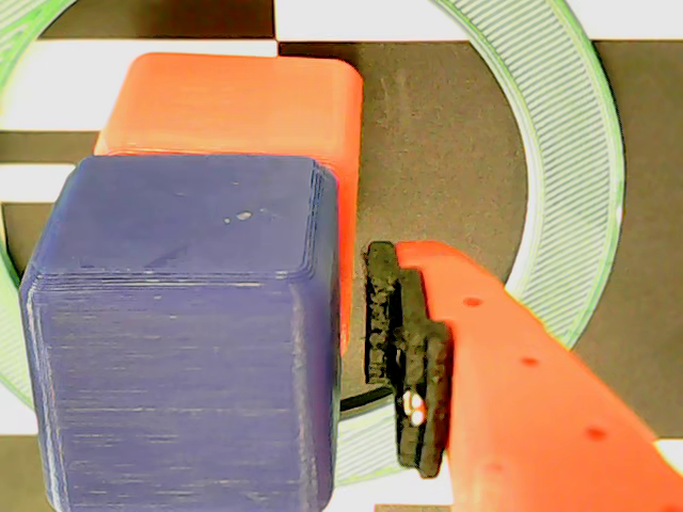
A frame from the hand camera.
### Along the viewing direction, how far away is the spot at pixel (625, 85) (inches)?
It's 6.7 in away.

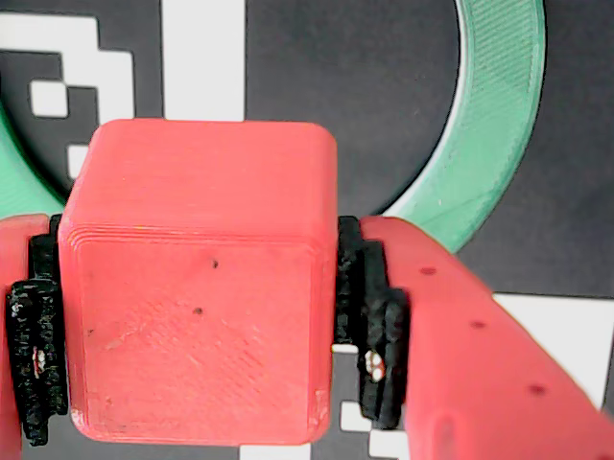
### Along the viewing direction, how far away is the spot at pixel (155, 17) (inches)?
It's 6.7 in away.

